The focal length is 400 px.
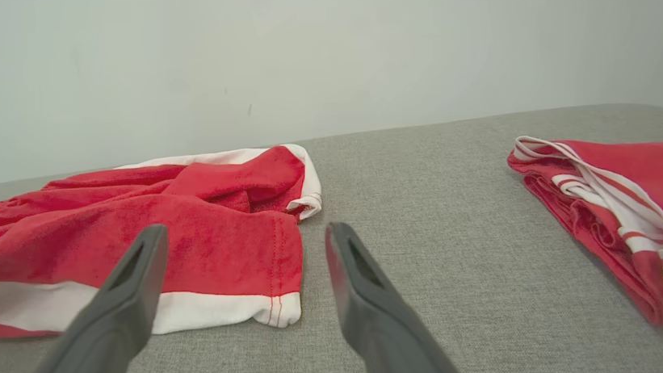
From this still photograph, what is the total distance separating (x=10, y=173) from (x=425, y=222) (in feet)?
2.591

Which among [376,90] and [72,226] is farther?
[376,90]

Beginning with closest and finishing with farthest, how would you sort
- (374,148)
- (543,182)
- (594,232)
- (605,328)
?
(605,328) → (594,232) → (543,182) → (374,148)

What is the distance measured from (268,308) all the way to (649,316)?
0.633 feet

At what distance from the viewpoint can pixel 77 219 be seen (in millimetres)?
230

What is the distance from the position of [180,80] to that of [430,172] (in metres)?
0.451

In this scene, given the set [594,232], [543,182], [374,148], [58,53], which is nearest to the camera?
[594,232]

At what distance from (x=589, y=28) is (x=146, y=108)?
2.188 feet

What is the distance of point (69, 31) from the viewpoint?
22.94 inches

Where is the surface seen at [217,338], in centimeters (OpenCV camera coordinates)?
(-6.5, 8.8, 21.5)

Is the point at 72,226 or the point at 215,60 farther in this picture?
the point at 215,60

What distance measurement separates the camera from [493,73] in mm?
640

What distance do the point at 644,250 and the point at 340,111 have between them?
1.582 ft

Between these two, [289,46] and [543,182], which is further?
[289,46]

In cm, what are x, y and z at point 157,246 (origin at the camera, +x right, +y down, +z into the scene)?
(-4.5, 1.5, 9.5)

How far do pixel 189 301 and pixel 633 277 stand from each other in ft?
0.798

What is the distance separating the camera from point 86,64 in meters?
0.604

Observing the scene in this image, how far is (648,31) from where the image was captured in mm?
621

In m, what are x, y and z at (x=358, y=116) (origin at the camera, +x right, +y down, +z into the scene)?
(0.041, -0.111, 0.661)

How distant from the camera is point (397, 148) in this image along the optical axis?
0.419 meters

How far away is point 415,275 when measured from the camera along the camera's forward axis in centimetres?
24.7

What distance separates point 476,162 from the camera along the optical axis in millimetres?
366

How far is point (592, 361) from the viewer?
0.645ft
